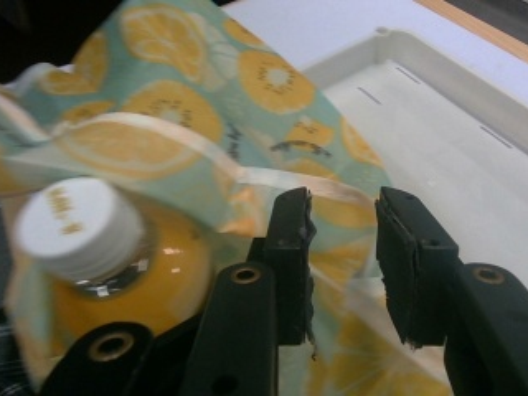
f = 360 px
* **gripper opening for the white cap (mm):** 33
